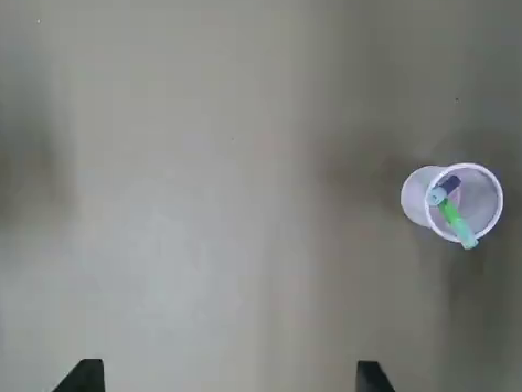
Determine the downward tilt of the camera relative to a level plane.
85°.
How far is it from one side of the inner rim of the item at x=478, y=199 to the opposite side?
8.0 cm.
